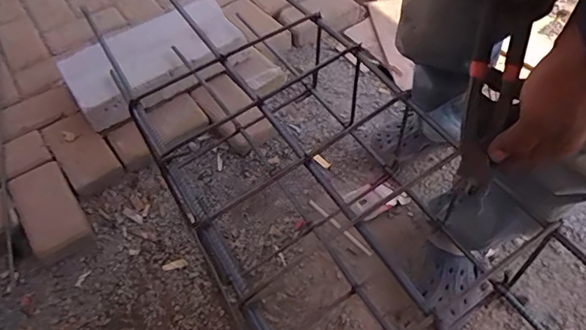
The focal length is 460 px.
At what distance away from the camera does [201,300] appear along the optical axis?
85.6 cm

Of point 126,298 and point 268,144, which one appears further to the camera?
point 268,144

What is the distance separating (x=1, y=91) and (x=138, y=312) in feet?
2.148

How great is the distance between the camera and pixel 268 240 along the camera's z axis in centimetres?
91.8

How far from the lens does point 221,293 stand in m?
0.865

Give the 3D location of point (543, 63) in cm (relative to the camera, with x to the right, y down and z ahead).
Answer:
(18.1, -7.4, 33.6)

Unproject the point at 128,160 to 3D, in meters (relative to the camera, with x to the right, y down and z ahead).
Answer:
(-0.357, -0.010, 1.006)

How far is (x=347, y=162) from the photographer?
101.4 centimetres

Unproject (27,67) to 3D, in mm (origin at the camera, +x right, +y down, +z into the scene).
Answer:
(-657, -242, 1151)

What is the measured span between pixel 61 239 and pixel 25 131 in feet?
0.922

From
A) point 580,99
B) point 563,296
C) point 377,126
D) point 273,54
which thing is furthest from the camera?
point 273,54

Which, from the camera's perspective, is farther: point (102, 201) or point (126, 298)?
point (102, 201)

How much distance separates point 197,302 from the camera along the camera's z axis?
0.855 meters

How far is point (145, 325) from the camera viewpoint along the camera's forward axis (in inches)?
32.77

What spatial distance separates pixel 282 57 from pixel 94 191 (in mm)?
558

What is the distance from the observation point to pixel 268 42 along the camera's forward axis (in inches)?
46.52

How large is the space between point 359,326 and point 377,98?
0.559 meters

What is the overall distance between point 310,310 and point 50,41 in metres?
0.938

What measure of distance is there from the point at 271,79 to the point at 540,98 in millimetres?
811

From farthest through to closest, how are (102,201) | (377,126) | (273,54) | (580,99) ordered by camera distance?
1. (273,54)
2. (377,126)
3. (102,201)
4. (580,99)

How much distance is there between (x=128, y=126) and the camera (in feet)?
3.383

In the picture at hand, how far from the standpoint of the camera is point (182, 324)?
0.833 m
